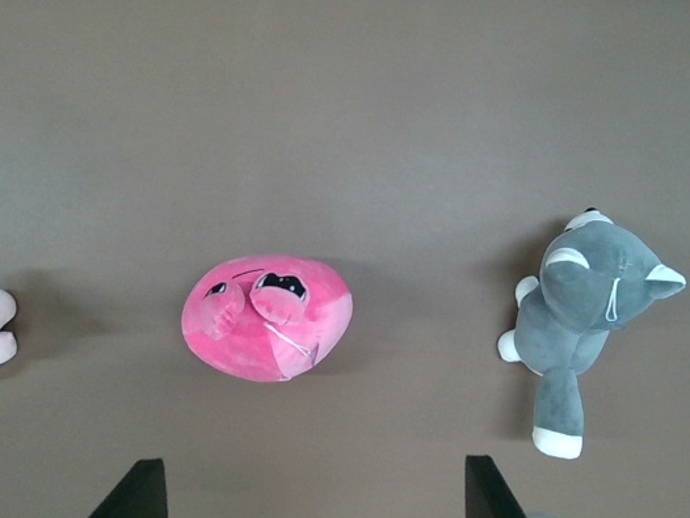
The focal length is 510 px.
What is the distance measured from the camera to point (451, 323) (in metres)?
0.654

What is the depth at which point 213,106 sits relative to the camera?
2.116ft

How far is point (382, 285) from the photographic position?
653 mm

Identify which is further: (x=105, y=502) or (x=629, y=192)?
(x=629, y=192)

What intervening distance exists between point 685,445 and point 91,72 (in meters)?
0.909

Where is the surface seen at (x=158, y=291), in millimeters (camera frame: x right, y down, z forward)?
(-241, 43, 656)

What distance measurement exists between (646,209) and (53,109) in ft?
2.502

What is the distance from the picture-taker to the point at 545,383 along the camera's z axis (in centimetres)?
57.5

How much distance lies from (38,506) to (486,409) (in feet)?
2.023

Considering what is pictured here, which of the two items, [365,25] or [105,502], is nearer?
[105,502]

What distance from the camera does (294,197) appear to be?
0.649 m

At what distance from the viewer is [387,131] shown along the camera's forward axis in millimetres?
644

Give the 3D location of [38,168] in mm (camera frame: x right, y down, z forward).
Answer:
(-391, -115, 652)

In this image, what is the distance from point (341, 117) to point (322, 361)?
31.2 centimetres

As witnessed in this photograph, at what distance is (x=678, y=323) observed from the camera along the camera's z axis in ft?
2.123

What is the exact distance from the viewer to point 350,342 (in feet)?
2.156

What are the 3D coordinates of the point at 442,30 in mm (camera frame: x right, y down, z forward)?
(121, -282, 637)

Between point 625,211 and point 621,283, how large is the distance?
0.189m

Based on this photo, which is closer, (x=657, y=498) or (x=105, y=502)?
(x=105, y=502)

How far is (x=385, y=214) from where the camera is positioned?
2.129 feet

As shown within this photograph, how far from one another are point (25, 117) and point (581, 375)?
78.8cm
